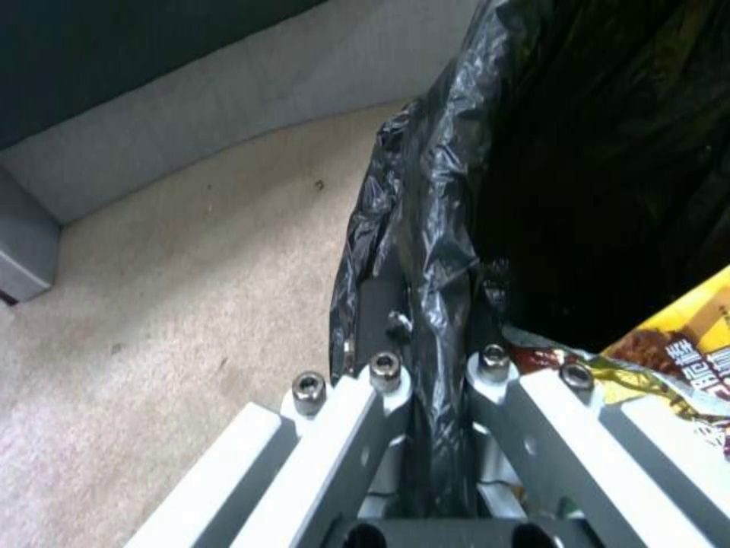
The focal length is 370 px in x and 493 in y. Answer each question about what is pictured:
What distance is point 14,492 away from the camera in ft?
1.307

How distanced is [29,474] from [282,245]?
0.342m

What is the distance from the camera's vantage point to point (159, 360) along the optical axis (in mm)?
444

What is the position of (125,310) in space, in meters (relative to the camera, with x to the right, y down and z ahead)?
(-0.321, 0.033, 0.491)

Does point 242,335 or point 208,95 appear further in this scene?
point 208,95

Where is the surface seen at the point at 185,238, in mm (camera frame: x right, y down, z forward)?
(-263, -43, 539)

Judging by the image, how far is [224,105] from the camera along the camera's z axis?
1.899 ft

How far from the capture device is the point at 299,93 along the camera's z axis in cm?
60.3

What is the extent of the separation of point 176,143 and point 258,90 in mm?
149

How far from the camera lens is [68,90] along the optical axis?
16.40 inches

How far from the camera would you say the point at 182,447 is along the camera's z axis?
387 millimetres

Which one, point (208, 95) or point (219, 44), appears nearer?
point (219, 44)

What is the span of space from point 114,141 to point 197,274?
0.714 ft

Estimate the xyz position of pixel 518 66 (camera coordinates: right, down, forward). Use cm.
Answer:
(4.8, -5.0, 11.4)

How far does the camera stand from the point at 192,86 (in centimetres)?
54.1

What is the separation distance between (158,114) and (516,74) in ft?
1.896

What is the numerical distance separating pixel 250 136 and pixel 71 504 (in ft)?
1.469

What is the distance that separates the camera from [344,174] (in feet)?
1.779

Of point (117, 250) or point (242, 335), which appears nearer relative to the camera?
point (242, 335)

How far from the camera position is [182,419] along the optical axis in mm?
402

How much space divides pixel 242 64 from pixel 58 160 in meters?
0.286
